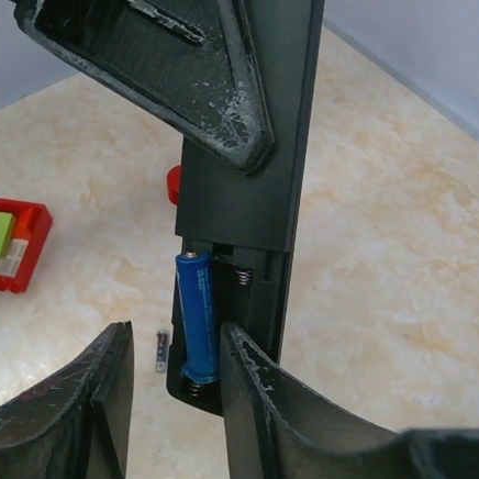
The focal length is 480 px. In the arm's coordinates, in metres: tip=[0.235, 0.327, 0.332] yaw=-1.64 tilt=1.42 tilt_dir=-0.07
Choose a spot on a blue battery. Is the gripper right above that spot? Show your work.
Blue battery: at (195, 264)
Going straight down, the gripper lands at: (174, 338)
Error right in the image ≈ 0.006 m
Error up in the image ≈ 0.014 m
Image right, in the arm's axes = (cos(yaw), sin(yaw)) = (cos(-1.64), sin(-1.64)) = (-0.069, -0.998)
Image up, in the arm's axes = (-sin(yaw), cos(yaw)) = (0.998, -0.069)
Move = error right × image right + error up × image up = 0.006 × (-0.069, -0.998) + 0.014 × (0.998, -0.069) = (0.014, -0.007) m
New position = tip + move = (0.235, 0.327) + (0.014, -0.007) = (0.249, 0.320) m
Distance to move = √(0.014² + (-0.007)²) = 0.016 m
Lined up (within 0.02 m)? 0.016 < 0.02, so yes
